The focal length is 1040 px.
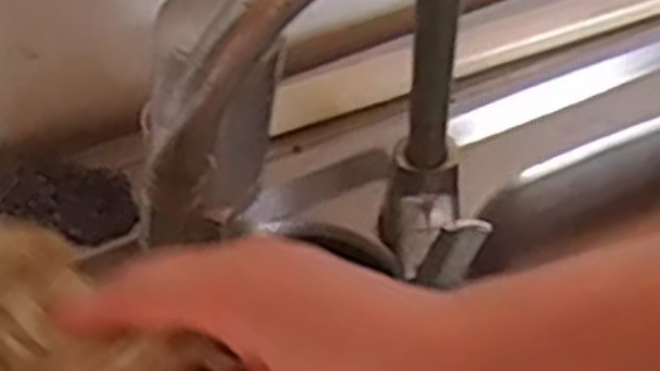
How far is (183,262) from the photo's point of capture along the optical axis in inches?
13.90

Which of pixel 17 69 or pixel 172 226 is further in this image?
pixel 17 69

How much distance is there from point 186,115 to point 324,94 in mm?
336

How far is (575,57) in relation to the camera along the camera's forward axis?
788 millimetres

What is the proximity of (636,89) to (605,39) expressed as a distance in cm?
4.5

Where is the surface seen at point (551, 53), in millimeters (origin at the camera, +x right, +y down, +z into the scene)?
(168, -101, 789)

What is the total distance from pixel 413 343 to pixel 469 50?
47.7cm

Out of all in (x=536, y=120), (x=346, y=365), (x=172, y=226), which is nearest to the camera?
(x=346, y=365)

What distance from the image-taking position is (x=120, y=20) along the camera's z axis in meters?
0.676

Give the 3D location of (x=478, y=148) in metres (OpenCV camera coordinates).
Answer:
(0.109, -0.027, 0.763)

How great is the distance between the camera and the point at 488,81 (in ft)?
2.560

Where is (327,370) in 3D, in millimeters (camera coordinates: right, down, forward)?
(-1, 59, 330)

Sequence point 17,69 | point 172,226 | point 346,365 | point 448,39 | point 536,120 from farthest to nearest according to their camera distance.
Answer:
point 536,120 → point 17,69 → point 448,39 → point 172,226 → point 346,365

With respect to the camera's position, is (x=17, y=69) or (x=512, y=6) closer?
(x=17, y=69)

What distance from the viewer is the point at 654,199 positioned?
2.684 feet

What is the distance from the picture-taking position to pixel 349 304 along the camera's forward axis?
13.34 inches

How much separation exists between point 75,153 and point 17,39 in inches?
4.84

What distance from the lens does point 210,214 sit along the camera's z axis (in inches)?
17.83

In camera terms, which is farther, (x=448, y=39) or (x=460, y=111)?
(x=460, y=111)

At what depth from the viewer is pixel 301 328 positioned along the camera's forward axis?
33.3 centimetres

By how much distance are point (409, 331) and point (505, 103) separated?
473 millimetres

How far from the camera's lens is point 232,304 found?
339 mm

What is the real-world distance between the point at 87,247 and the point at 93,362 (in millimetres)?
375
